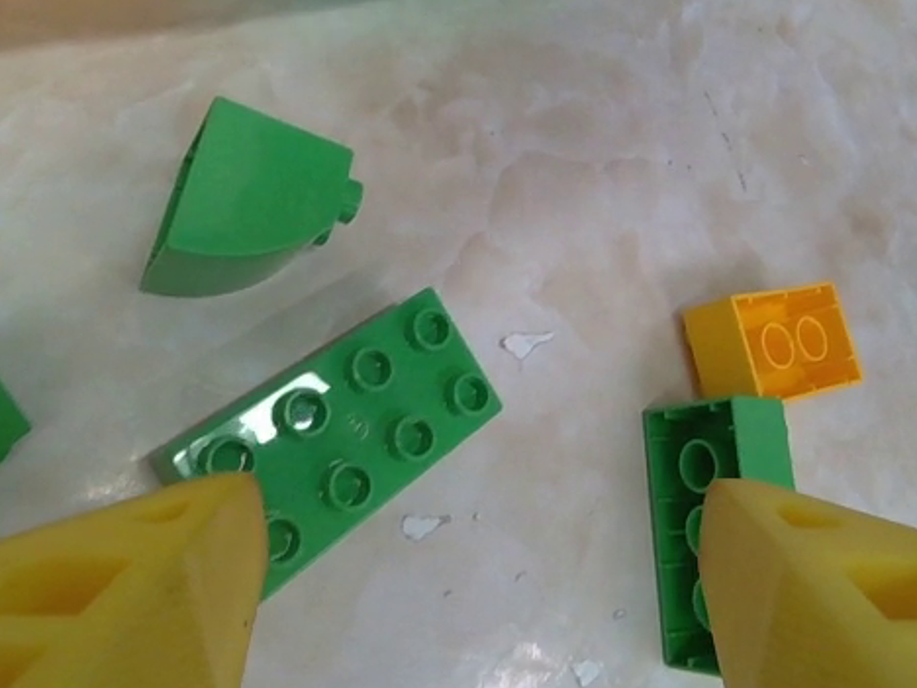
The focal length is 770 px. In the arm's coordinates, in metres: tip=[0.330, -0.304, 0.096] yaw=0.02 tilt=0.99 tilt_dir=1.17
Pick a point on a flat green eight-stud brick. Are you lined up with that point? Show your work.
Flat green eight-stud brick: pixel (345, 426)
Where the gripper would land if lowered vertically: (313, 531)
Error right in the image ≈ 0.005 m
Error up in the image ≈ 0.020 m
Image right, in the arm's axes = (cos(yaw), sin(yaw)) = (cos(0.02), sin(0.02)) = (1.000, 0.020)
Image up, in the arm's axes = (-sin(yaw), cos(yaw)) = (-0.020, 1.000)
Move = error right × image right + error up × image up = 0.005 × (1.000, 0.020) + 0.020 × (-0.020, 1.000) = (0.005, 0.020) m
Target = tip + move = (0.330, -0.304) + (0.005, 0.020) = (0.335, -0.284) m
Distance to move = √(0.005² + 0.020²) = 0.021 m
Lined up (within 0.02 m)? 0.021 ≥ 0.02, so no
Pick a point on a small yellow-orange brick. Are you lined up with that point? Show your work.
Small yellow-orange brick: pixel (776, 344)
Where the gripper would land if lowered vertically: (313, 531)
Error right in the image ≈ 0.133 m
Error up in the image ≈ 0.054 m
Image right, in the arm's axes = (cos(yaw), sin(yaw)) = (cos(0.02), sin(0.02)) = (1.000, 0.020)
Image up, in the arm's axes = (-sin(yaw), cos(yaw)) = (-0.020, 1.000)
Move = error right × image right + error up × image up = 0.133 × (1.000, 0.020) + 0.054 × (-0.020, 1.000) = (0.132, 0.057) m
Target = tip + move = (0.330, -0.304) + (0.132, 0.057) = (0.462, -0.247) m
Distance to move = √(0.132² + 0.057²) = 0.144 m
Lined up (within 0.02 m)? 0.144 ≥ 0.02, so no
